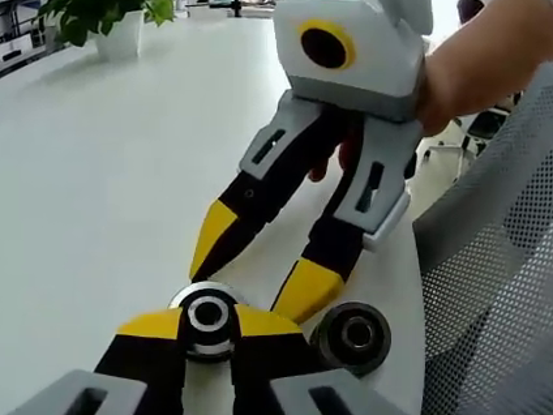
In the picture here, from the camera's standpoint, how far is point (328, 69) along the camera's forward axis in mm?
111

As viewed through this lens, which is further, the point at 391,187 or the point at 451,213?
the point at 451,213

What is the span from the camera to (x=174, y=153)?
0.25 m

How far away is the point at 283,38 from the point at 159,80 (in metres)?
0.40

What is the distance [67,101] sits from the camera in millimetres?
342

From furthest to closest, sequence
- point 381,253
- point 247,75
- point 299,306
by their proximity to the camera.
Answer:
1. point 247,75
2. point 381,253
3. point 299,306

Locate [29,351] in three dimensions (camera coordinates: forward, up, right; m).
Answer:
(0.095, -0.091, -0.134)

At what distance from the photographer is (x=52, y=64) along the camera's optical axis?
1.872 feet

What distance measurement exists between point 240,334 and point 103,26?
2.278ft

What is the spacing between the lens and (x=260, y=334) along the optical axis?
89 millimetres

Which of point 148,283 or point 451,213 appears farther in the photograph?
point 451,213

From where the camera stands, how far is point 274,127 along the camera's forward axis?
0.16 metres

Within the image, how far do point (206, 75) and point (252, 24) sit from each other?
36.38 inches

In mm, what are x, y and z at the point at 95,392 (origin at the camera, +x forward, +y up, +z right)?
(46, -48, -41)

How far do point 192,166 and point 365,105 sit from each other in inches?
6.51

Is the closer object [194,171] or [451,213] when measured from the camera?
[451,213]

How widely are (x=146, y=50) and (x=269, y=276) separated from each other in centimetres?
75.0

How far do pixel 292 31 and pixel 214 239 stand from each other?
0.11m

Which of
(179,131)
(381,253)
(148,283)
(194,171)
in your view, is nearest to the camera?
(148,283)

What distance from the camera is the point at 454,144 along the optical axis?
2.08 meters

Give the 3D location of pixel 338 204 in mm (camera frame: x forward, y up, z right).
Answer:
(131, 1, 30)

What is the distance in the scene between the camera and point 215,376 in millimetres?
118

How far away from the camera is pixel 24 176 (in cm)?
19.7
